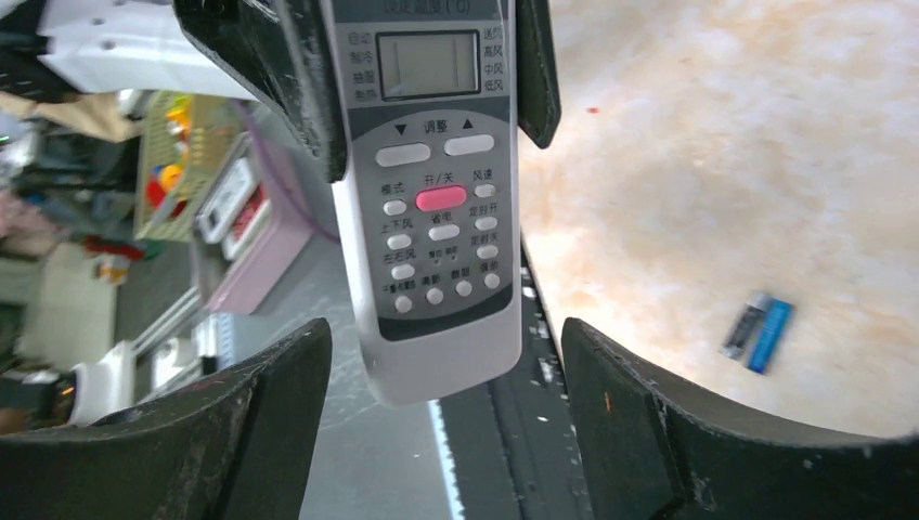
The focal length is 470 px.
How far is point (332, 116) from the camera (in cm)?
9.7
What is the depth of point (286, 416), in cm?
10.7
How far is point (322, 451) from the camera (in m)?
0.490
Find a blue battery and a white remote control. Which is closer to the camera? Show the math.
Blue battery: at (779, 313), depth ≈ 25.7 cm
White remote control: at (426, 69), depth ≈ 11.5 cm
Compare the depths: 11.5 < 25.7
Closer to the camera: white remote control
